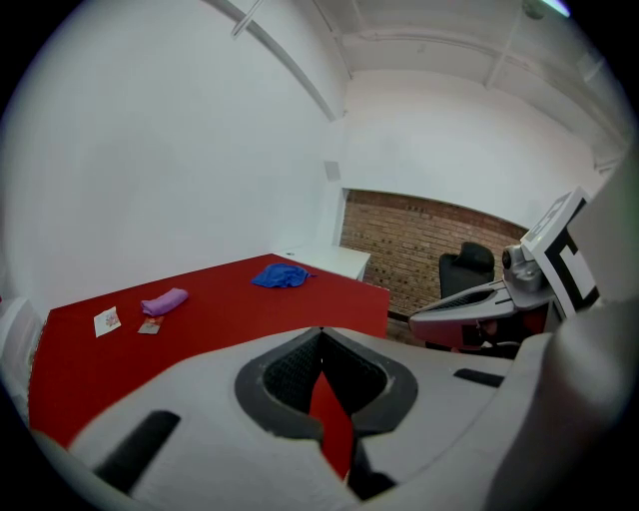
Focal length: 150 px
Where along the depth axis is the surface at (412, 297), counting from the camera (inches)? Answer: Somewhere near 62.8 inches.
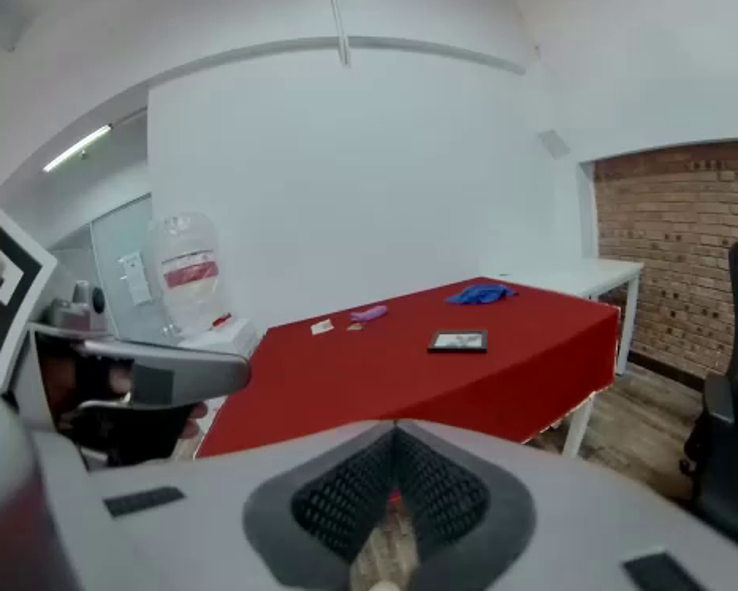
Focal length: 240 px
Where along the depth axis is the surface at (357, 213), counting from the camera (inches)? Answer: Somewhere near 44.2 inches.
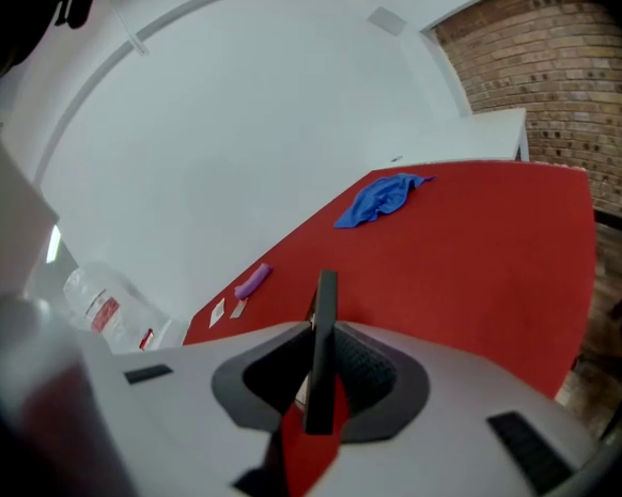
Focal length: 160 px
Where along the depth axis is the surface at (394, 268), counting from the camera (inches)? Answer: Somewhere near 9.5 inches.
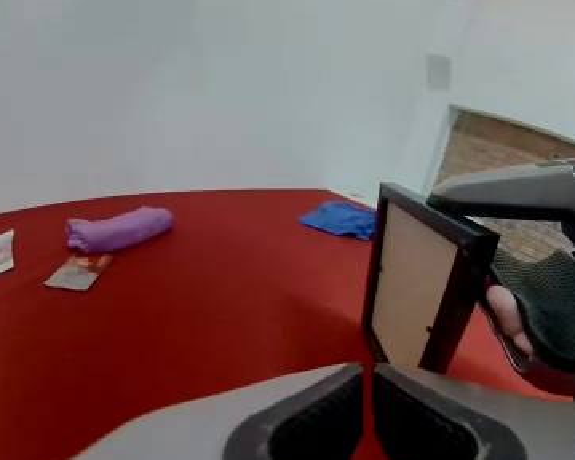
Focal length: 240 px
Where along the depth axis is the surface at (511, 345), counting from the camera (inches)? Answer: Somewhere near 2.6 inches.
